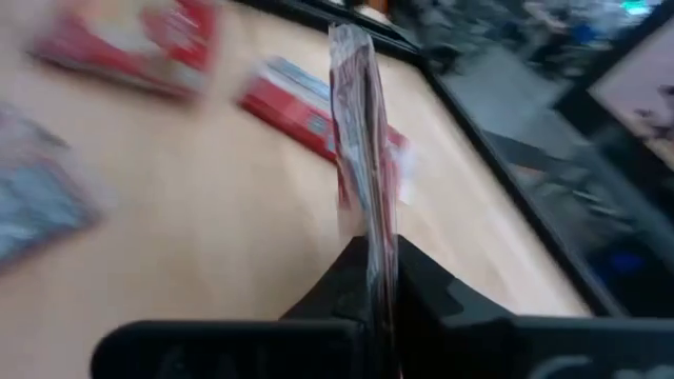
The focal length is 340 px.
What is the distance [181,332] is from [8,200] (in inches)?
6.61

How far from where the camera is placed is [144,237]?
6.88 inches

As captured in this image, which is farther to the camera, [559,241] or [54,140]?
[559,241]

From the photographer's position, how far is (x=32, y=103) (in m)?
0.190

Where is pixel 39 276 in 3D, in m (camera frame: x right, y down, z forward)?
(-0.127, 0.036, 0.143)

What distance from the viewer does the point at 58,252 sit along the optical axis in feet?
0.497

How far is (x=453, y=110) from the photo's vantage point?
498 mm

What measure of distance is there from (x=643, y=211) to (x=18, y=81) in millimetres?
2706

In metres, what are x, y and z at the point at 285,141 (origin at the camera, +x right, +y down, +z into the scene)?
(-0.043, -0.041, 0.279)

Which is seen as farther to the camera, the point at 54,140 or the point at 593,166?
the point at 593,166

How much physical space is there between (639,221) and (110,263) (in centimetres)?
263.2

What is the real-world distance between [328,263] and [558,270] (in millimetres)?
291

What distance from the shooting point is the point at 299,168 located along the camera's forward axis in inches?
10.47

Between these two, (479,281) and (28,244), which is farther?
(479,281)

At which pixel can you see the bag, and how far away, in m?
(358, 137), 0.101 m

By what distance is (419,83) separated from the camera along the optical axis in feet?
1.710

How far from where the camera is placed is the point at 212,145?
23.7 cm

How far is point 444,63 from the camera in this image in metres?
0.574
